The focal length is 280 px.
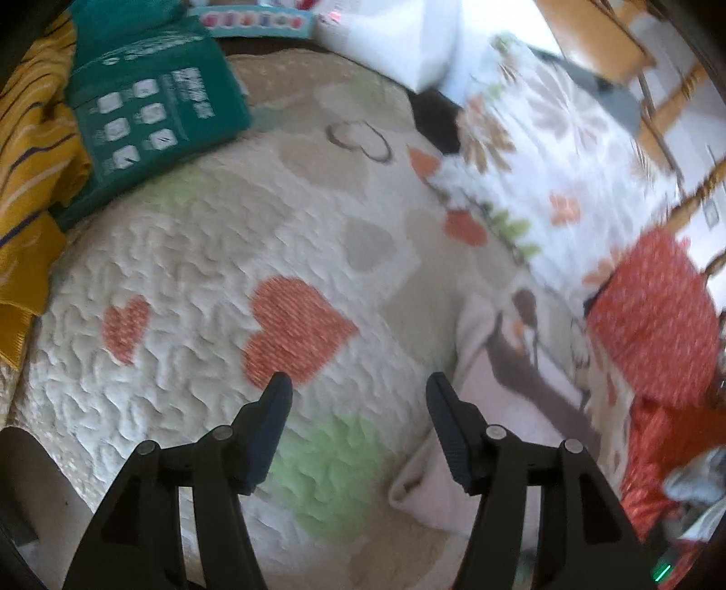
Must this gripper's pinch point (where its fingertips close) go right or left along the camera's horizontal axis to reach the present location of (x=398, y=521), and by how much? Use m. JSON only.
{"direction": "right", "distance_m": 0.030}

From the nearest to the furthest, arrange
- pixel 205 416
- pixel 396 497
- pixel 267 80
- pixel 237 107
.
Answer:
pixel 205 416, pixel 396 497, pixel 237 107, pixel 267 80

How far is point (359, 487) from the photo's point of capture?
6.73 inches

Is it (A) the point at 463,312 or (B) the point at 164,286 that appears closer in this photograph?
(B) the point at 164,286

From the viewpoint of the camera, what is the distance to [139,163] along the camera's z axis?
0.164 metres

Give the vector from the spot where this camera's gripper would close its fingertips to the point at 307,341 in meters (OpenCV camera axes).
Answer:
(-0.039, -0.007, 0.076)

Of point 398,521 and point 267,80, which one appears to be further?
point 267,80

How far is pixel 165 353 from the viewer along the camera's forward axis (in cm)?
15.0

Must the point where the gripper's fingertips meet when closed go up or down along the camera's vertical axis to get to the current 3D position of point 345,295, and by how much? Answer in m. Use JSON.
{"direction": "up", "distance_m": 0.043}

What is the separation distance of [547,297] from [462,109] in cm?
40.0

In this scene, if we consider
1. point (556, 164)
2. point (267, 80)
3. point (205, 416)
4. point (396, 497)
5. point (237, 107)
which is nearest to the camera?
point (205, 416)

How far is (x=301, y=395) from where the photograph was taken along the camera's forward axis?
0.606 feet

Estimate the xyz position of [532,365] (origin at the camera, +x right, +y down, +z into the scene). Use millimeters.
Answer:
(244, 86, 336)

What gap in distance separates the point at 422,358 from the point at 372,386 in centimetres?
6.5

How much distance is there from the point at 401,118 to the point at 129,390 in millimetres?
613

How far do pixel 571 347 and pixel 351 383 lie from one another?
452 mm

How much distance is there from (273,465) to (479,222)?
1.426 ft

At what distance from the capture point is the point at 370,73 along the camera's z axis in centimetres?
41.5

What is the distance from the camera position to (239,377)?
0.171 metres

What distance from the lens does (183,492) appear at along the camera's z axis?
12.0 cm

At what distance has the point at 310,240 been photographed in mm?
248

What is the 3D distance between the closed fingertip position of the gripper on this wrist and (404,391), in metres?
0.113

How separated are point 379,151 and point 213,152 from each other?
238 millimetres

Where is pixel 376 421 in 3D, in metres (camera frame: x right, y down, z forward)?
(0.013, 0.090, 0.203)

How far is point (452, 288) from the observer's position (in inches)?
12.66

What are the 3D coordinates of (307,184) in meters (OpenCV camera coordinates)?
(-0.055, -0.127, 0.274)

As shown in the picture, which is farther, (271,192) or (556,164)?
(556,164)
